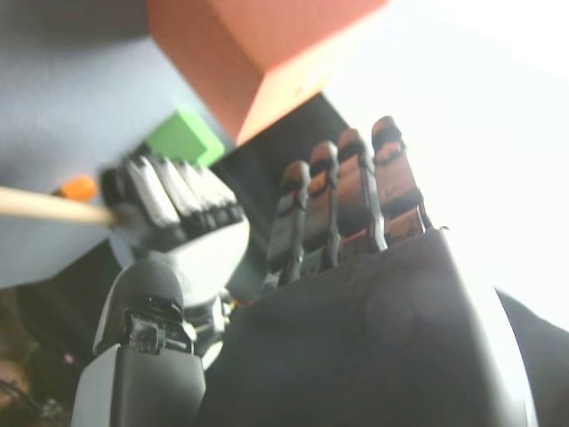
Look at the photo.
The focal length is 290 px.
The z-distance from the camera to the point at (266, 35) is 14.3 centimetres.
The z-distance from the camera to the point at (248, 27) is 14.1 centimetres.
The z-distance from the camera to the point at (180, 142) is 35.7 centimetres.
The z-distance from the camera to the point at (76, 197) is 33.0 centimetres.
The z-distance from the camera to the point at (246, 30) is 14.1 centimetres.
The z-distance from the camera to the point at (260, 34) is 14.2 centimetres.
